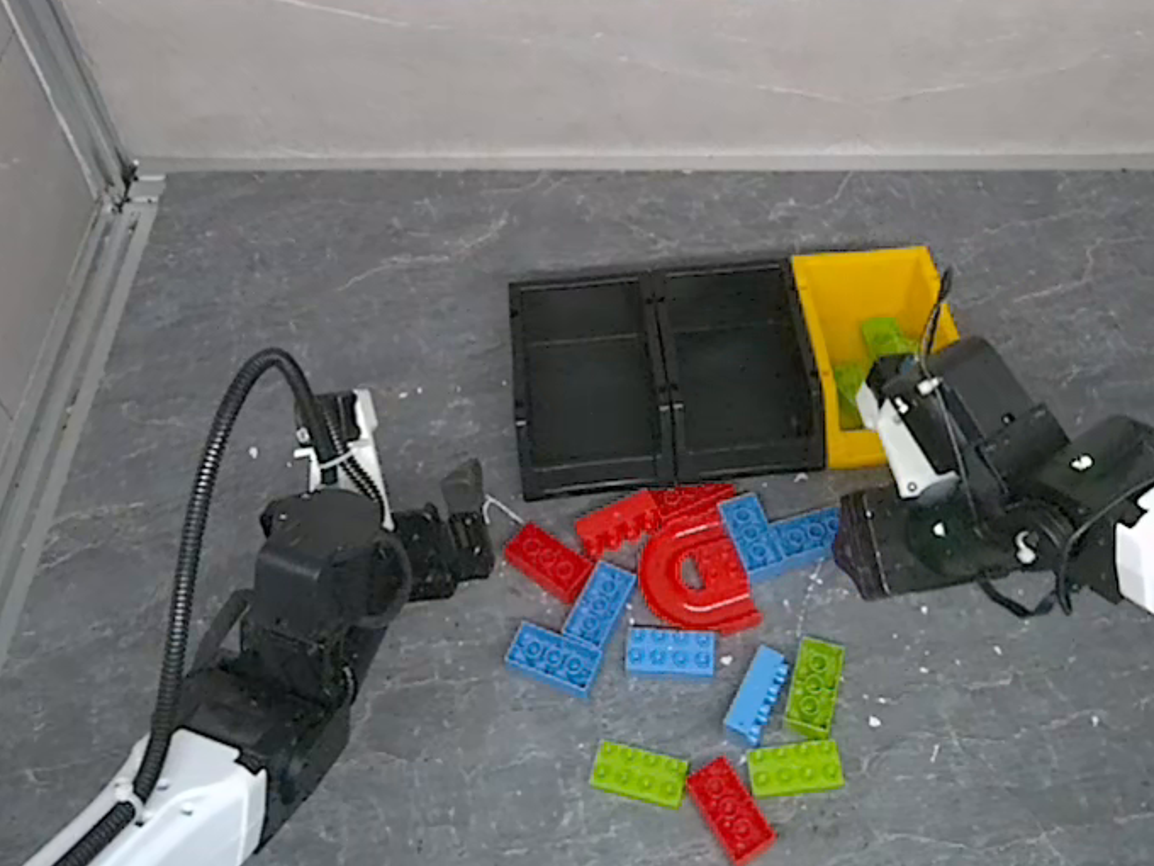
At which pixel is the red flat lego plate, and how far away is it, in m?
(564, 571), 0.935 m
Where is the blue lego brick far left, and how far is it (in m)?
(548, 654), 0.898 m
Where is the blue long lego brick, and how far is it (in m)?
(598, 608), 0.919 m
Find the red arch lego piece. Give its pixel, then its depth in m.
(696, 574), 0.946 m
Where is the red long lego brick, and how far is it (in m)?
(628, 523), 0.959 m
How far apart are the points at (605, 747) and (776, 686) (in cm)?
12.8
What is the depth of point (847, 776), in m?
0.854
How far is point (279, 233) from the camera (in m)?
1.182
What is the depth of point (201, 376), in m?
1.079
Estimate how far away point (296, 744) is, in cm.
61.7
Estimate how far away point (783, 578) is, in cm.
94.8
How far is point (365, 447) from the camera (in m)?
0.760
